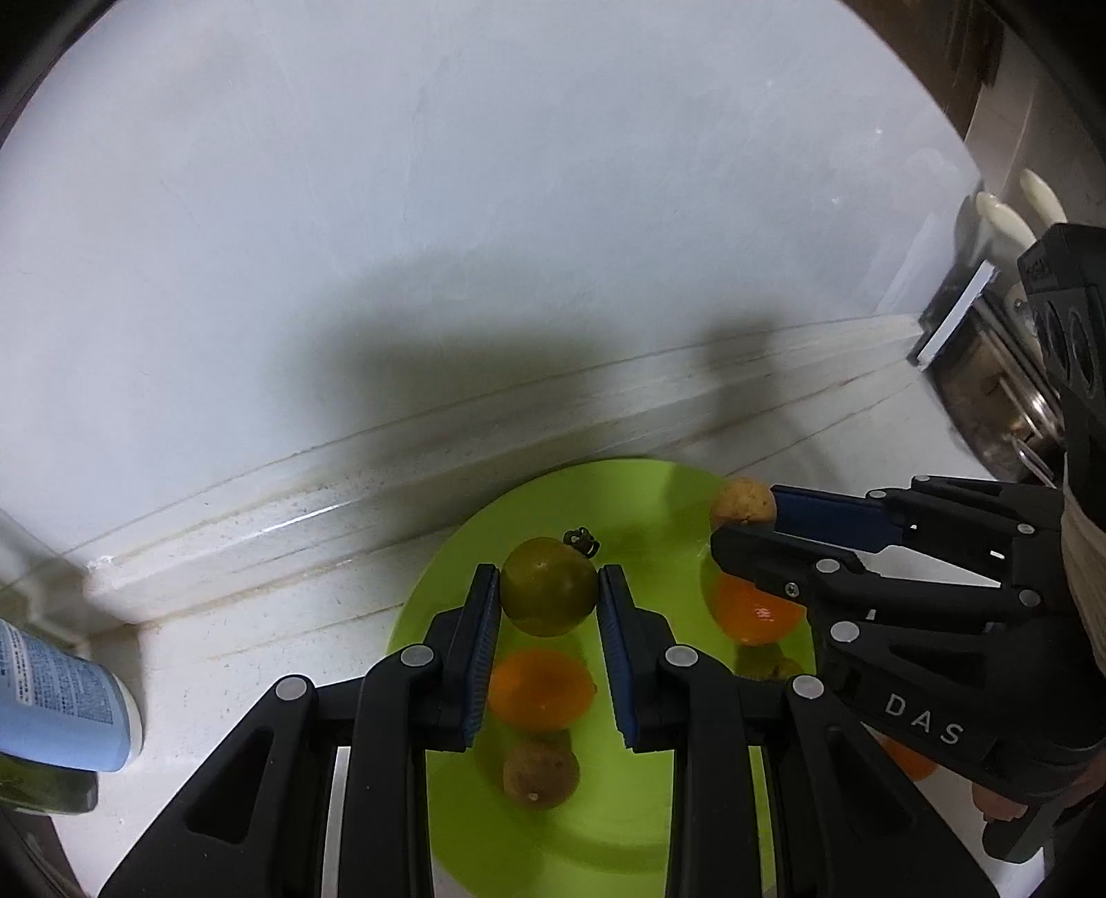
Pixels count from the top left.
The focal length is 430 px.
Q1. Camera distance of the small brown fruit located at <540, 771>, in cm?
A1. 12 centimeters

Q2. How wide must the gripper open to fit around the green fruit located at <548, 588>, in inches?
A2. 1 inch

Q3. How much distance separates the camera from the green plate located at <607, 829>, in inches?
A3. 5 inches

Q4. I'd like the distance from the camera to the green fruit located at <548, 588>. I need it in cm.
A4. 11 centimeters

